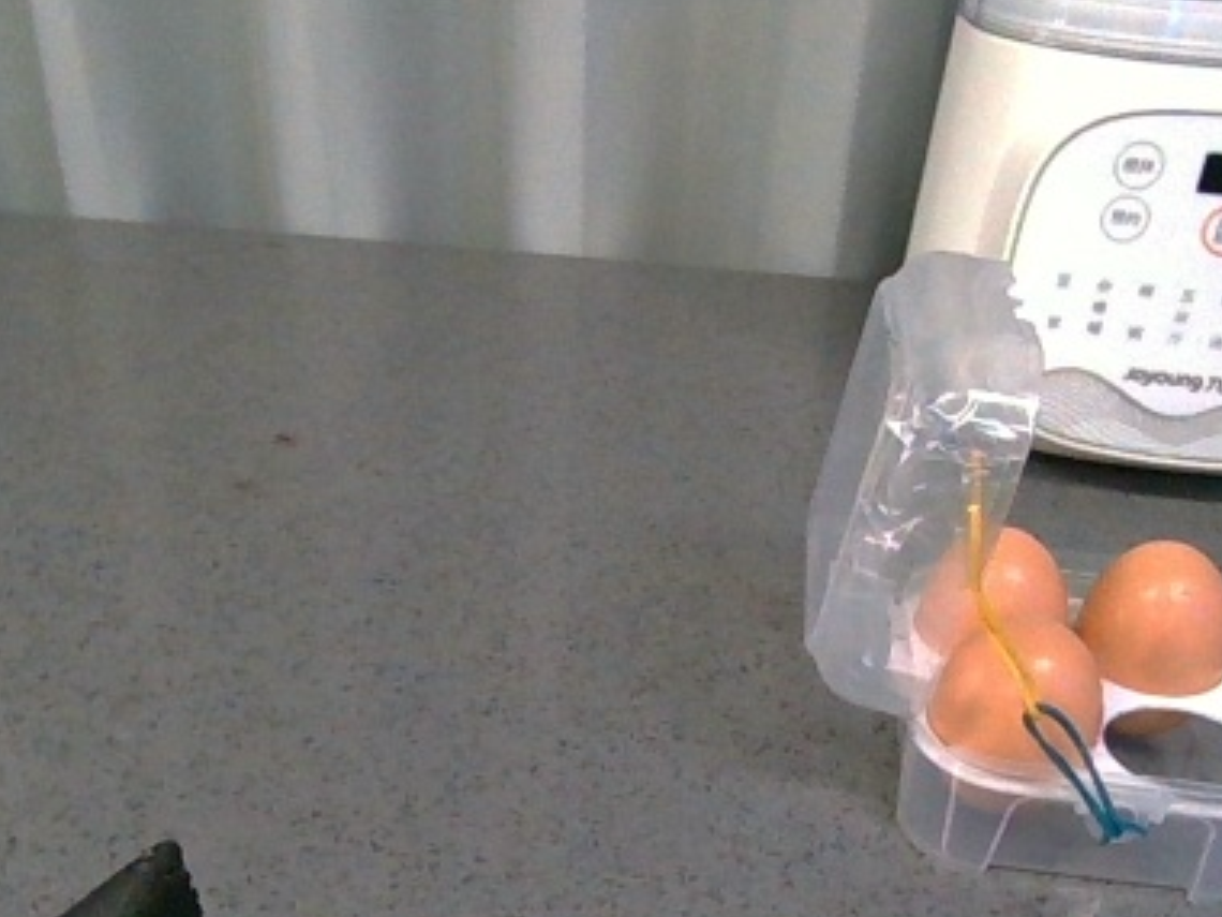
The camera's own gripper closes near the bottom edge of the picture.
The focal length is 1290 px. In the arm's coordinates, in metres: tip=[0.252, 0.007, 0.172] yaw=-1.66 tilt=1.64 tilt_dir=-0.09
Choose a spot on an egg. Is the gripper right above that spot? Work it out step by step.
Egg: pixel (972, 709)
Going straight down, the gripper lands: below the picture
Gap right in the picture ≈ 0.085 m
Gap up in the picture ≈ 0.194 m
Picture right, in the arm's axes = (cos(yaw), sin(yaw)) = (cos(-1.66), sin(-1.66)) = (-0.089, -0.996)
Picture up, in the arm's axes = (-sin(yaw), cos(yaw)) = (0.996, -0.089)
Move = gap right * picture right + gap up * picture up = 0.085 * (-0.089, -0.996) + 0.194 * (0.996, -0.089) = (0.186, -0.102) m
New position = tip + move = (0.252, 0.007) + (0.186, -0.102) = (0.438, -0.095) m
Length of the move = sqrt(0.186^2 + (-0.102)^2) = 0.212 m
Lined up (within 0.02 m)? 0.212 >= 0.02, so no
